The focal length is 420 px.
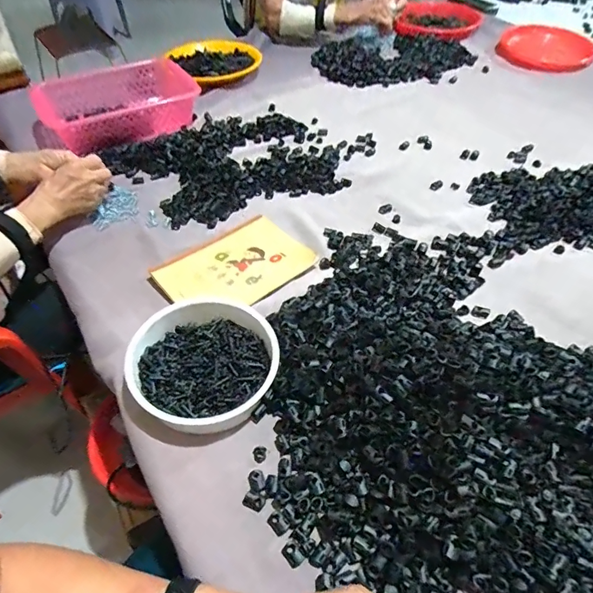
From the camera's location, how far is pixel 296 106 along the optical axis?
0.983m

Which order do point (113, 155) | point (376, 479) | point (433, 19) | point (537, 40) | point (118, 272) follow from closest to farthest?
point (376, 479), point (118, 272), point (113, 155), point (537, 40), point (433, 19)

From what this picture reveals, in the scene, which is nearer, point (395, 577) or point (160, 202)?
point (395, 577)

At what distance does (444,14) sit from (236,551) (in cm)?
155.9

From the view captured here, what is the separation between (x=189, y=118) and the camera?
0.896m

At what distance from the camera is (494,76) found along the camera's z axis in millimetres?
1122

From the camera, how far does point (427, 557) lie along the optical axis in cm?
34.8

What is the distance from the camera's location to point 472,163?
838 mm

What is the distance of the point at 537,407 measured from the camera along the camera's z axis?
0.431 meters

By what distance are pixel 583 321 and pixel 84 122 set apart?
2.946ft

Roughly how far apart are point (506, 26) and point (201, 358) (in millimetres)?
1369

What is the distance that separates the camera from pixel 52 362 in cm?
68.7

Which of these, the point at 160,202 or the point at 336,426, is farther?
the point at 160,202

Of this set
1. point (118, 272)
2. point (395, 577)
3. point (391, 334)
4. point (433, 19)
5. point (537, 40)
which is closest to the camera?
point (395, 577)

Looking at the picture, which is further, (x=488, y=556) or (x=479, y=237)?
(x=479, y=237)

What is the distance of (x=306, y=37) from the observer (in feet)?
4.011

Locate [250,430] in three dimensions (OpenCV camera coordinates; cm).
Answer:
(-5.1, 14.6, 44.2)

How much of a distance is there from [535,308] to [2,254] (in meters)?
0.723

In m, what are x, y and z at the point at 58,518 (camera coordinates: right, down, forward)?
(-0.519, 0.482, 0.846)

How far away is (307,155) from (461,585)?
70.8cm

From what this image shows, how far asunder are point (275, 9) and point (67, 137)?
2.277 feet

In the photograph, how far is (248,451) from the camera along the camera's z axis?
42.4cm

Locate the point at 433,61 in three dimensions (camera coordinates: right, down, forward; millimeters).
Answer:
(344, -591, 1150)
